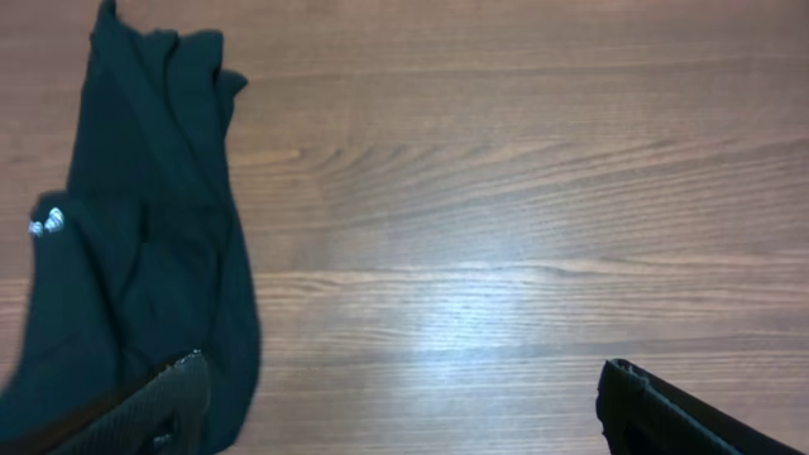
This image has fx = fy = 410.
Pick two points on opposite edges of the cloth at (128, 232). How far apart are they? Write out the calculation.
Actual size ≈ 19.3 cm
Opposite edges: (31, 216), (245, 253)
Apparent size = √((245 − 31)² + (253 − 216)²) = 217 px
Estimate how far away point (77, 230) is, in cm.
33.6
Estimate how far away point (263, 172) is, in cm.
38.6
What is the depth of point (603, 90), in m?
0.43
